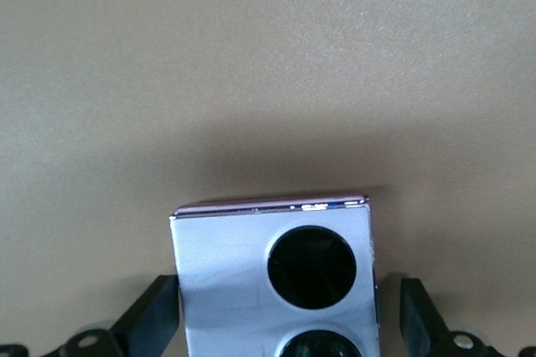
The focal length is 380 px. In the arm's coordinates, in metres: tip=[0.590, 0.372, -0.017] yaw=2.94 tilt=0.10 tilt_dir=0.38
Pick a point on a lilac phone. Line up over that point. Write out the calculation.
Lilac phone: pixel (277, 295)
Going straight down, the gripper lands at: (290, 285)
Offset right in the picture ≈ -0.001 m
Offset up in the picture ≈ 0.011 m, after correcting for the viewing angle (in raw pixels, the point is below the landing spot)
Picture right, in the arm's axes = (cos(yaw), sin(yaw)) = (cos(2.94), sin(2.94)) = (-0.980, 0.200)
Picture up, in the arm's axes = (-sin(yaw), cos(yaw)) = (-0.200, -0.980)
Move = offset right * picture right + offset up * picture up = -0.001 * (-0.980, 0.200) + 0.011 * (-0.200, -0.980) = (-0.001, -0.011) m
Target = tip + move = (0.590, 0.372) + (-0.001, -0.011) = (0.589, 0.361) m
Distance to move = sqrt((-0.001)^2 + (-0.011)^2) = 0.011 m
Already lined up (within 0.02 m)? 0.011 < 0.02, so yes
